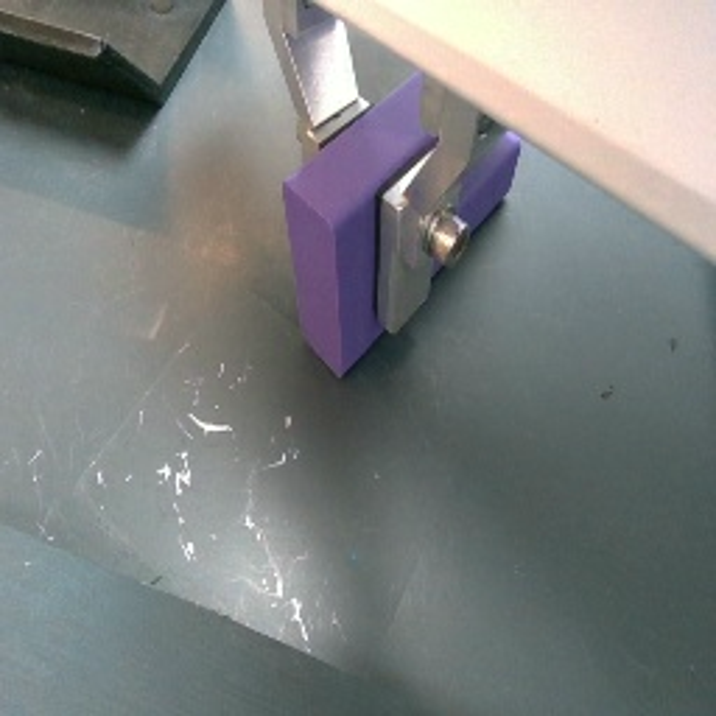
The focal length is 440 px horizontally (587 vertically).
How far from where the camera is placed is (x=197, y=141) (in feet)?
0.635

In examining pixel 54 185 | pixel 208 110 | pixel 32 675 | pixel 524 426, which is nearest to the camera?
pixel 32 675

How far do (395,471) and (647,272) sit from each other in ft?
0.403

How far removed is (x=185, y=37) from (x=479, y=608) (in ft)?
0.741

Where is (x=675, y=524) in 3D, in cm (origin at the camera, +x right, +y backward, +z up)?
(10.1, -13.4, -3.9)

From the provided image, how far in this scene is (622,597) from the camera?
12.6 cm

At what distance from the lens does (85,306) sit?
0.517 ft

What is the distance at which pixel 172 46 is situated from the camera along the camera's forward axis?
20.9cm

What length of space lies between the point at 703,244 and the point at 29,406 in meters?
0.175

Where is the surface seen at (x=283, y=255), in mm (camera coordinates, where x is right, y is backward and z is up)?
(-26, -170, 30)

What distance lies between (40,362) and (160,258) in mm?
49

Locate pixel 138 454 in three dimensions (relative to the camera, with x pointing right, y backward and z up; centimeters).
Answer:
(-6.7, -13.7, -2.3)

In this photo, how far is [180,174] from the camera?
0.185m

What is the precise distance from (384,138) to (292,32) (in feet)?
0.111

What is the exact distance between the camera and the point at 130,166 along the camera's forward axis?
0.186 metres

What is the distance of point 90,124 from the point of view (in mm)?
195

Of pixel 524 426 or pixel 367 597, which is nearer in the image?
pixel 367 597

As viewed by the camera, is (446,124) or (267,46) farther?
(267,46)

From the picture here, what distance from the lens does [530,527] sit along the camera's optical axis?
0.435ft

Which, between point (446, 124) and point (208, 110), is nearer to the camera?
point (446, 124)

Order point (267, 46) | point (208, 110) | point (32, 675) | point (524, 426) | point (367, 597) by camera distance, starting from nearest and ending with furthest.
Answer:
point (32, 675), point (367, 597), point (524, 426), point (208, 110), point (267, 46)

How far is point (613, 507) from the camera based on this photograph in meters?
0.136
